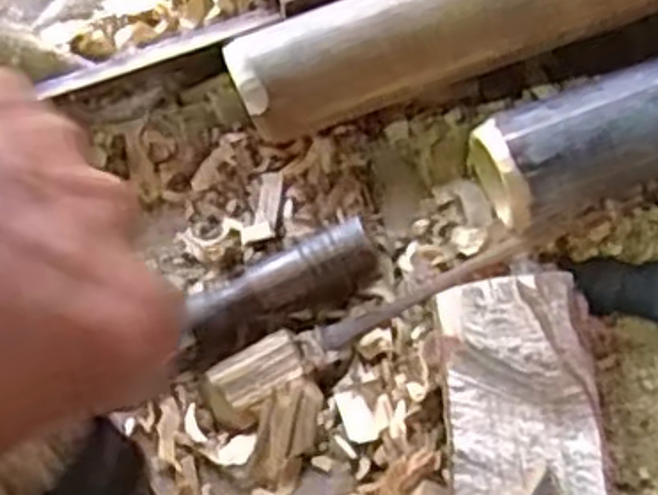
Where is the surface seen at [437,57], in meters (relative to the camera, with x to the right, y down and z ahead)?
(0.052, -0.090, 0.478)

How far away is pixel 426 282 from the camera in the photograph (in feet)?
1.600

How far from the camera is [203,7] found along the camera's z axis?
21.16 inches

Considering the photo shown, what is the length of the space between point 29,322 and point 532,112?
320 mm

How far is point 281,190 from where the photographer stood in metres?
0.517

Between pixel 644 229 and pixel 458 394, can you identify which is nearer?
pixel 458 394

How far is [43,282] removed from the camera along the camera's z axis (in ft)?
0.659

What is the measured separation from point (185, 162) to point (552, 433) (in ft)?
0.764

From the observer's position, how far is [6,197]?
0.676ft

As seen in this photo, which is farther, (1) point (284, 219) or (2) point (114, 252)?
(1) point (284, 219)

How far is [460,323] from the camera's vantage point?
0.443 metres

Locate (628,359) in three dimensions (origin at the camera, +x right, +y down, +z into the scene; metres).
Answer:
(0.152, 0.056, 0.492)

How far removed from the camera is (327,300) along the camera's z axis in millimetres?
495

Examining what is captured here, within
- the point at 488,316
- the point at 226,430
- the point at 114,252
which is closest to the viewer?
the point at 114,252

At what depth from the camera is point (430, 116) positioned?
52.2 centimetres

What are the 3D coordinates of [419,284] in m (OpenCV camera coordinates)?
(0.045, 0.018, 0.488)

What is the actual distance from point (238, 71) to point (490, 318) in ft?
0.562

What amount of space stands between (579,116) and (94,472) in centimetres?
30.0

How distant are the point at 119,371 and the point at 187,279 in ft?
0.980

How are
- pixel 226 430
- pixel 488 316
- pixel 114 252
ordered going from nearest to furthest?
pixel 114 252, pixel 488 316, pixel 226 430

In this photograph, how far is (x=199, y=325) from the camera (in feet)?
1.588

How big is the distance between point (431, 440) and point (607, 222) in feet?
0.487

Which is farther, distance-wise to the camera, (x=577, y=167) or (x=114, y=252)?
(x=577, y=167)
